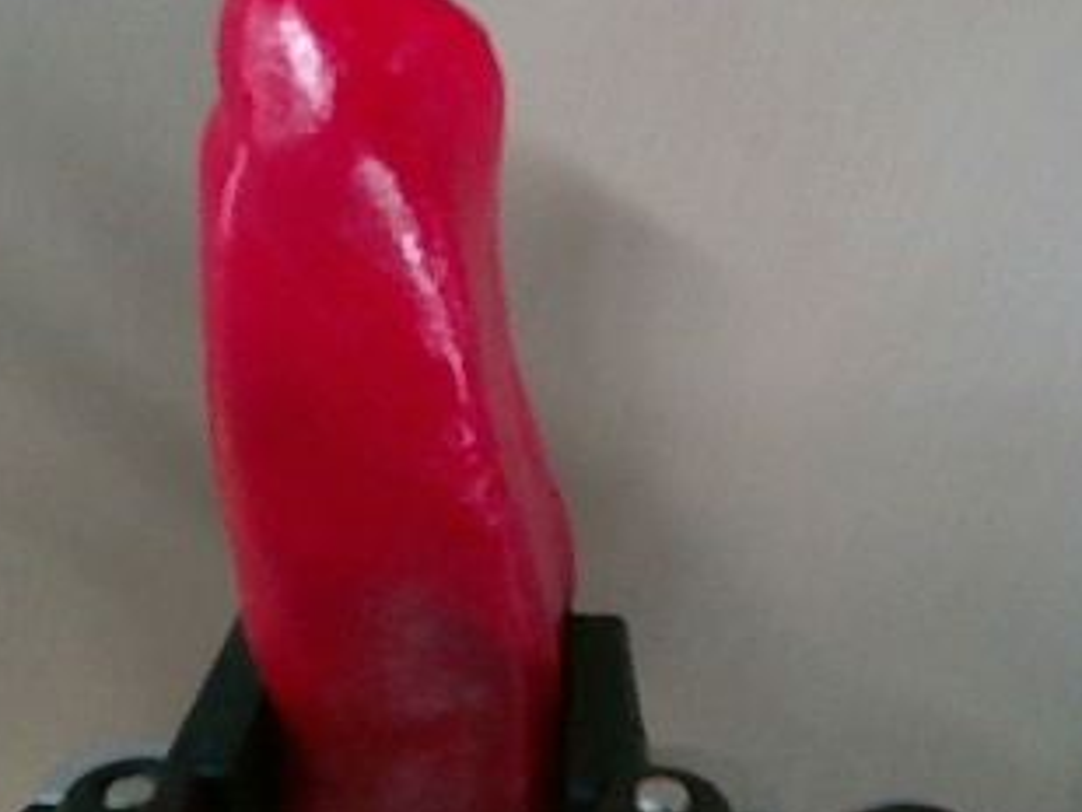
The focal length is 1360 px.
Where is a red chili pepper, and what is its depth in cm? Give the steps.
Location: (390, 495)
Edges: (224, 512), (556, 492)
Size in the image = √((556 - 224)² + (512 - 492)²) = 333 px
True size ≈ 3.2 cm
Depth = focal length × true size / size in the image = 1360 × 3.2 / 333 = 13.1 cm
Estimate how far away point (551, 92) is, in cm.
17.6
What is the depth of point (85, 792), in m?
0.119
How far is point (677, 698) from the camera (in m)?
0.181
